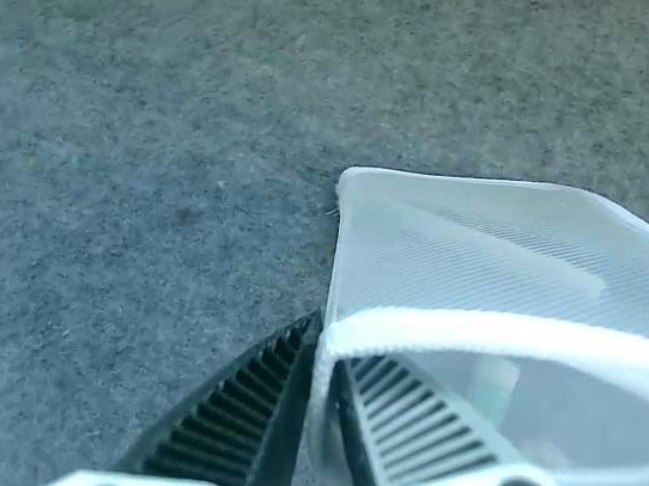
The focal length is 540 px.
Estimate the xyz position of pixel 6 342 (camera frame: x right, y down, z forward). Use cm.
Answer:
(-16.0, 5.0, 27.7)

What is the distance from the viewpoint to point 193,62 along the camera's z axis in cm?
33.8

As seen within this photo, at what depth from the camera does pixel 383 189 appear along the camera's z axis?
11.38 inches

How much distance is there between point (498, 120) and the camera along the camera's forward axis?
309mm

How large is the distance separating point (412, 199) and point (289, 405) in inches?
7.20

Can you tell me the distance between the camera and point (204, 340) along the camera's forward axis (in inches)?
10.66

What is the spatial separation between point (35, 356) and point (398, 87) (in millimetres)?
244

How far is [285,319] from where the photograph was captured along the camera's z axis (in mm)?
272

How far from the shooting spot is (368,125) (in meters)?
0.31

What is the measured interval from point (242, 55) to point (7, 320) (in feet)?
0.65

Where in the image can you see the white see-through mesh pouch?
(471, 271)

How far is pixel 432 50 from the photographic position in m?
0.33

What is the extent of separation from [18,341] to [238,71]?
0.634 feet

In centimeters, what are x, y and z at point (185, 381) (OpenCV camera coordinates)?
(-6.7, 6.7, 26.3)

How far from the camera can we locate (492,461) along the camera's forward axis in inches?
3.26

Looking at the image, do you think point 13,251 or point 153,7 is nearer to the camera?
point 13,251

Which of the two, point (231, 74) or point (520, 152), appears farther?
point (231, 74)
